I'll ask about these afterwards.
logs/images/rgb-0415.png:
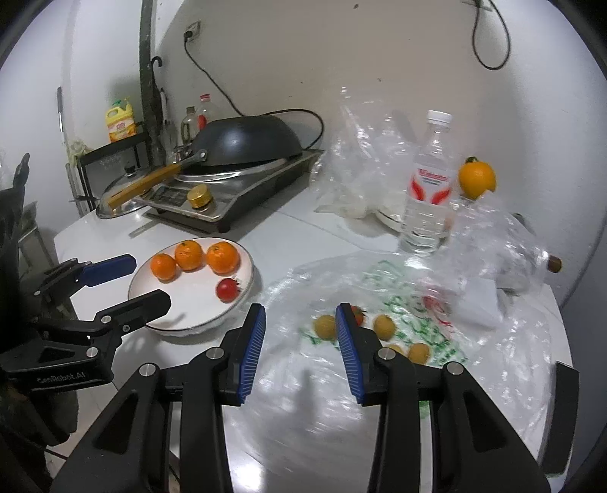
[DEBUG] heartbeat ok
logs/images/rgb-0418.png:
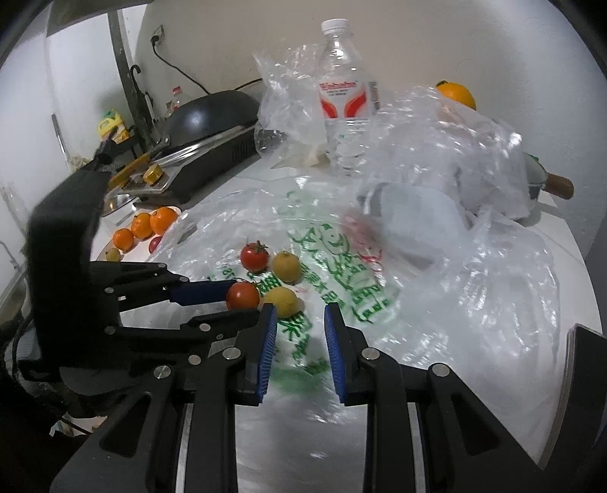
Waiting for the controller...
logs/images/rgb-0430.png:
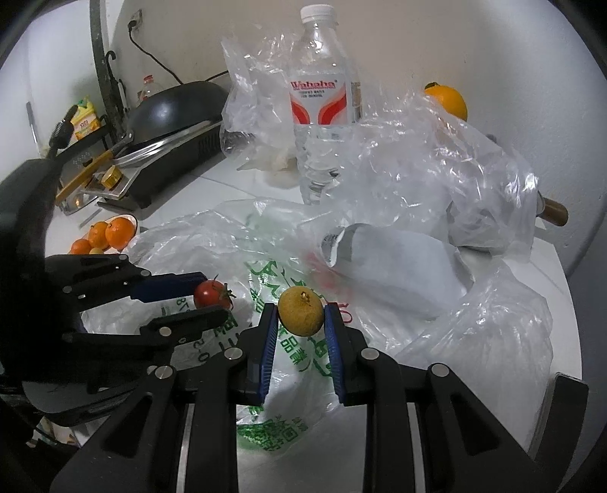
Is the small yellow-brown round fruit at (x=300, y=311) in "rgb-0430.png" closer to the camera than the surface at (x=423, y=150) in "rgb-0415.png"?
yes

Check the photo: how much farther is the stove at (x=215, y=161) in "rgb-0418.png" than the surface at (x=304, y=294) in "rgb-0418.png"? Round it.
24 centimeters

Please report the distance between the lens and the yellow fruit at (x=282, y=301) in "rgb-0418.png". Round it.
17 centimeters

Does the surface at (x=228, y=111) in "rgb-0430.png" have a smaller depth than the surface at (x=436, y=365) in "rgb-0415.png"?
no

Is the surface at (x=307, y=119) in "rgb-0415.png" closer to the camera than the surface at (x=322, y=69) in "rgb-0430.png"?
no

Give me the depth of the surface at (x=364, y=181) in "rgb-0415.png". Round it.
32 centimeters

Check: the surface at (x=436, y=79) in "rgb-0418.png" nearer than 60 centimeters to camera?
yes

